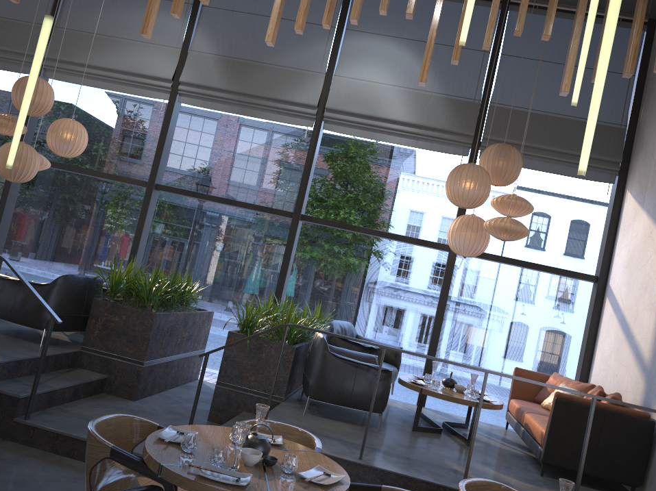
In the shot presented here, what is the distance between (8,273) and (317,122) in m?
4.20

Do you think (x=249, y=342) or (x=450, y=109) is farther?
(x=450, y=109)

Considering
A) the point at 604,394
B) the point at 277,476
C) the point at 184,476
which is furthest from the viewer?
the point at 604,394

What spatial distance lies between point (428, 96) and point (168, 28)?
147 inches

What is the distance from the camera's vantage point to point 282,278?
7896mm

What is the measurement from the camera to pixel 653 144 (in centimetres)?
672

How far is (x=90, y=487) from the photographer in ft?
10.2

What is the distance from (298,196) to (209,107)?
1785 mm

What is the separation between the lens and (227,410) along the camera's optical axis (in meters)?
5.98

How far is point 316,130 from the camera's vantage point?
26.3 ft

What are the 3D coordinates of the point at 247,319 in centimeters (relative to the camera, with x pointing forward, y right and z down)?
(596, -79, 72)

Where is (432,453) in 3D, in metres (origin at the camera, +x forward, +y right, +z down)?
(5.17, 0.89, 1.77)

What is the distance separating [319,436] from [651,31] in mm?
6476

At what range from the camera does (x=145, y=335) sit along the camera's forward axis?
6.18m

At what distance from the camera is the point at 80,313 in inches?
248

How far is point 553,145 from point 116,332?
18.2ft

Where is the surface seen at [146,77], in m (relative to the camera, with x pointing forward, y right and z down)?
(8.44, -2.52, -2.33)

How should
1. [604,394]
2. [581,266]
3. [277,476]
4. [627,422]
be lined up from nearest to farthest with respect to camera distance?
[277,476] → [627,422] → [604,394] → [581,266]

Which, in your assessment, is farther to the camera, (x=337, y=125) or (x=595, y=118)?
(x=337, y=125)

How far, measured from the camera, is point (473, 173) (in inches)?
242

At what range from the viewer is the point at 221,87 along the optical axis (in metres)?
8.21

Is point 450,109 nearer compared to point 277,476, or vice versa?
point 277,476

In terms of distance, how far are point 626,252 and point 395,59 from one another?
3.73 metres
